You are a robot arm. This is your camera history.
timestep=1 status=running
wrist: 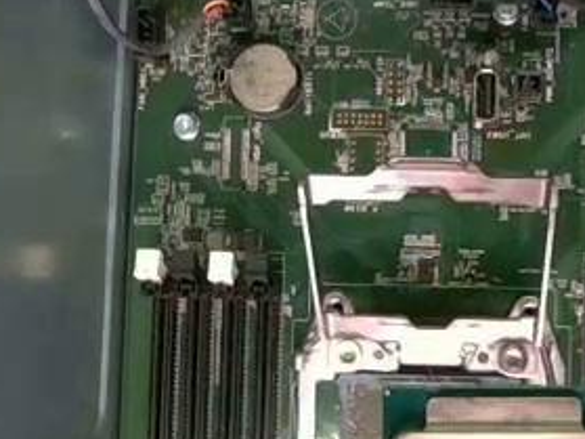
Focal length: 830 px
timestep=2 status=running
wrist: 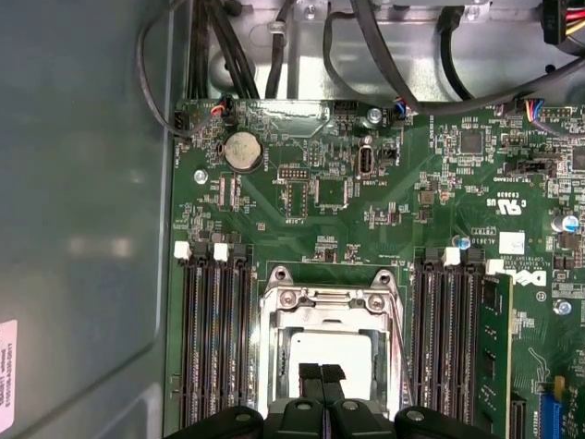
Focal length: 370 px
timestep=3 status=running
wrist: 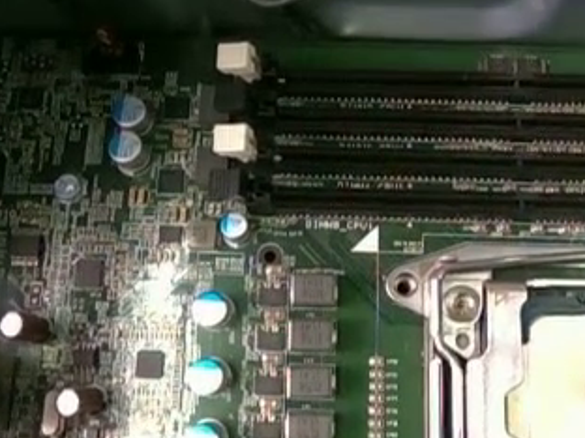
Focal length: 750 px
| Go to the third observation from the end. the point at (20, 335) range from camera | 209 mm. |
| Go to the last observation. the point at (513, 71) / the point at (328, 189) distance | 56 mm. |
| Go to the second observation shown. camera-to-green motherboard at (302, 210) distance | 200 mm. |
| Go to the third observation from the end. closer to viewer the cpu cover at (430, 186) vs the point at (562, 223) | The cpu cover at (430, 186). |
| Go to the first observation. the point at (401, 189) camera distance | 197 mm. |
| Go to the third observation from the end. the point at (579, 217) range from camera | 231 mm. |
